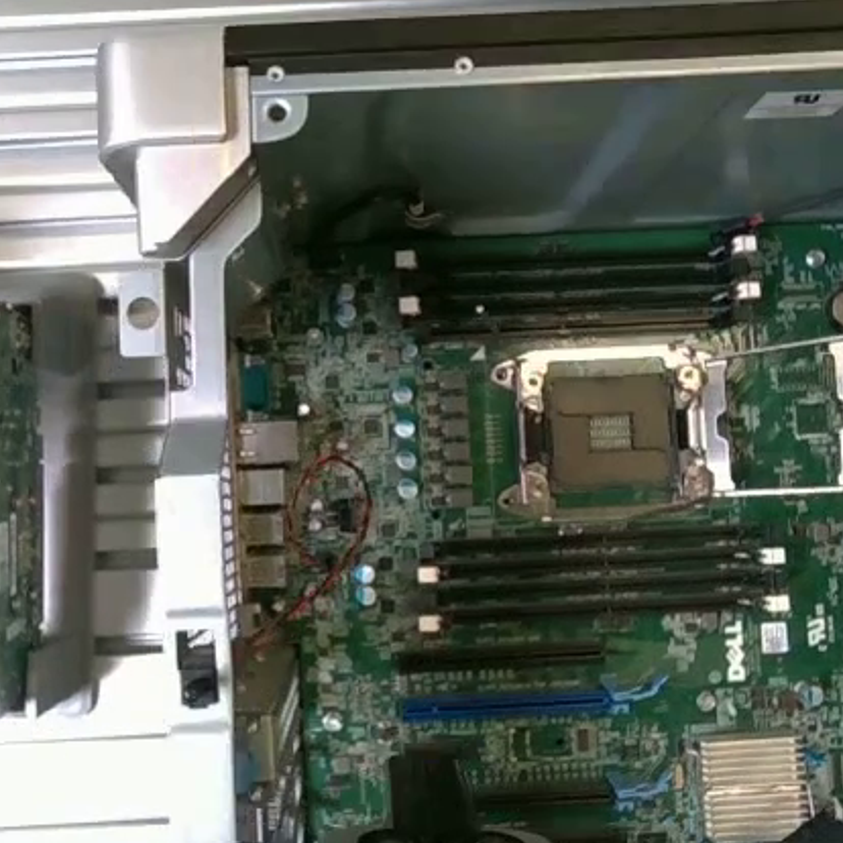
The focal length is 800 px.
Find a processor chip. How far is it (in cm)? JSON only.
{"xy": [609, 424], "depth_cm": 35.9}
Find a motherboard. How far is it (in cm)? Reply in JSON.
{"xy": [565, 542], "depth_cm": 35.5}
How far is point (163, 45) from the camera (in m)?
0.211
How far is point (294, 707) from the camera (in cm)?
32.4
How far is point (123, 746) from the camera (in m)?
0.371
